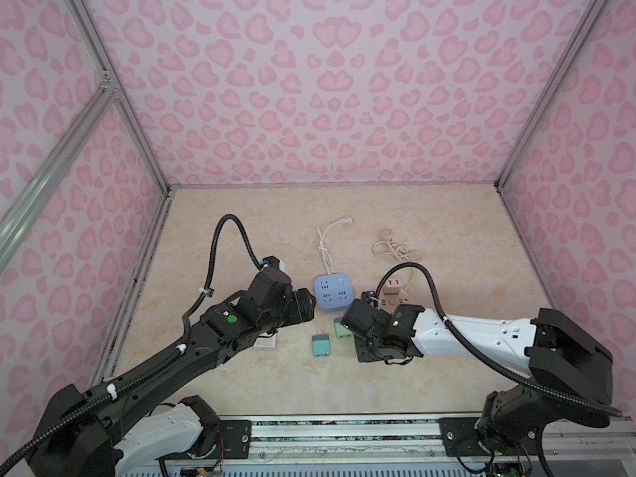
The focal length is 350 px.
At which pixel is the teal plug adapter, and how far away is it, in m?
(322, 344), 0.862 m
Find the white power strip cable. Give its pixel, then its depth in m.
(346, 220), 1.112 m
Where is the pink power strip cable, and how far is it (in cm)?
(383, 240), 105.6 cm
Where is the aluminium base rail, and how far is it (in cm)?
(364, 443), 75.1 cm
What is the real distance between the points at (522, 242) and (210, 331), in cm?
101.3
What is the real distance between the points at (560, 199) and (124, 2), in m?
1.232
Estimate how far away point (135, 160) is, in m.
1.108
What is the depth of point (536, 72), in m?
0.960
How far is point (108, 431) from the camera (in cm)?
40.9
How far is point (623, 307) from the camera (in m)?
0.793
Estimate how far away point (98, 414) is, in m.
0.416
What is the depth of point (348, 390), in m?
0.813
